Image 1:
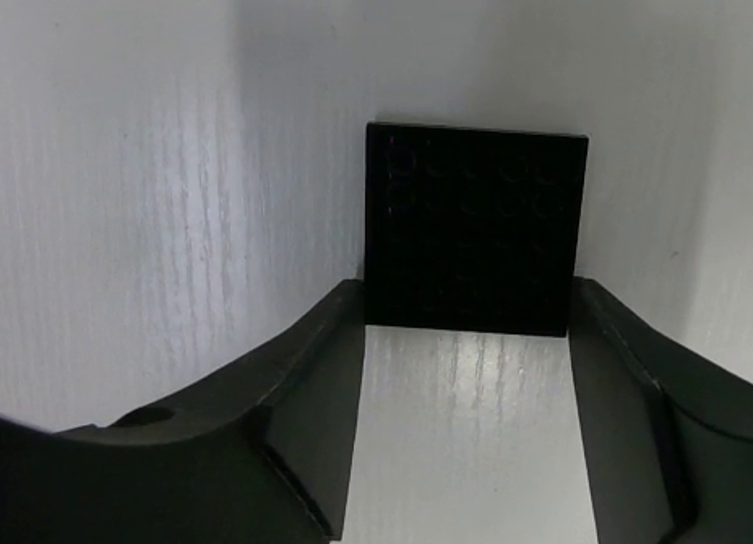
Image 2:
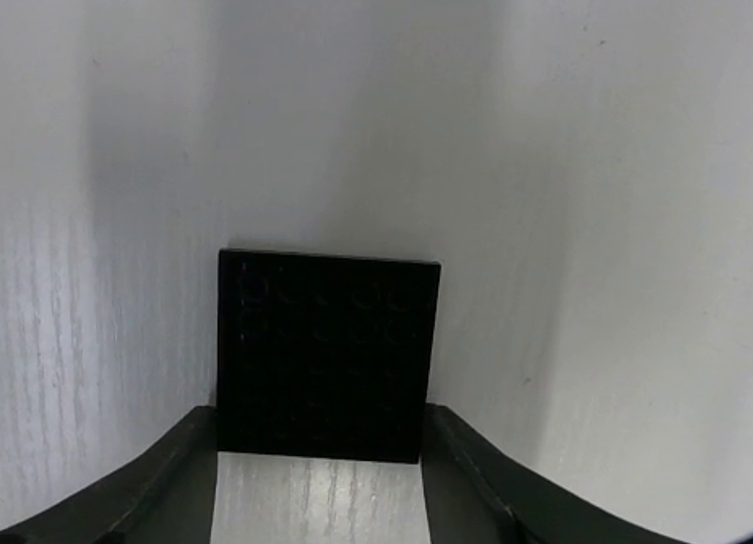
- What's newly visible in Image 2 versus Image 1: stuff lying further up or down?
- Up
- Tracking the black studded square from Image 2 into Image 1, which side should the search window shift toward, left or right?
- Right
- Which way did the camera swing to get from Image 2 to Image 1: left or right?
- Left
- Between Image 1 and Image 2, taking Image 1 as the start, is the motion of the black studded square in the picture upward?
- No
